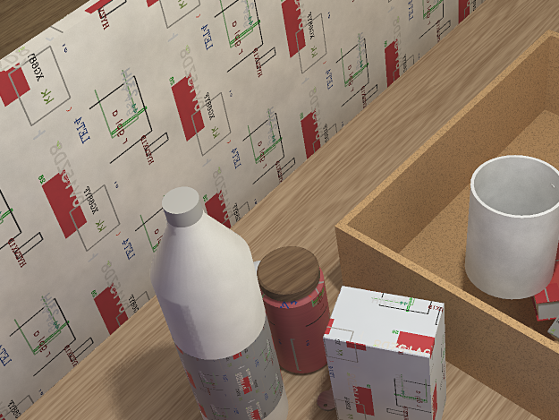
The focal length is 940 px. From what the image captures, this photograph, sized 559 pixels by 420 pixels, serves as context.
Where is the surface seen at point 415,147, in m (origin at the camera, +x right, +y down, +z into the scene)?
(0.175, -0.080, 1.206)

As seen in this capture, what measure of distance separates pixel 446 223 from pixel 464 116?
0.426ft

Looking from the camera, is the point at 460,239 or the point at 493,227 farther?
the point at 460,239

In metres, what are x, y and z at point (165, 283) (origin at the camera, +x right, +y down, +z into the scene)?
(-0.094, 0.060, 0.779)

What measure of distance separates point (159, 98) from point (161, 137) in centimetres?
5.0

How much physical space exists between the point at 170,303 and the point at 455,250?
16.28 inches

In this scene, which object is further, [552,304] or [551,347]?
[552,304]

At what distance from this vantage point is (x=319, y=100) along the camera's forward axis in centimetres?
131.2

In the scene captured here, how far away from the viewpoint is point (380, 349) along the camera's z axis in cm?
80.9

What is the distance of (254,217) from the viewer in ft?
3.808

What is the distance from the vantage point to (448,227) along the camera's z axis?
3.606ft

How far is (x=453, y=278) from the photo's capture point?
3.433 ft

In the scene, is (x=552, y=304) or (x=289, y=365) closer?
(x=552, y=304)

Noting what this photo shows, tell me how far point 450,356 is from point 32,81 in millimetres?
501

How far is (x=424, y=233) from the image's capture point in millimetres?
1099

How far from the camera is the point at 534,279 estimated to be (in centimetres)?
90.8

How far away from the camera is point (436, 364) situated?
0.844 meters

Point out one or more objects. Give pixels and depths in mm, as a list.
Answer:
- mug (516, 241): 869 mm
- bottle (218, 323): 795 mm
- jar (295, 307): 905 mm
- box (387, 365): 823 mm
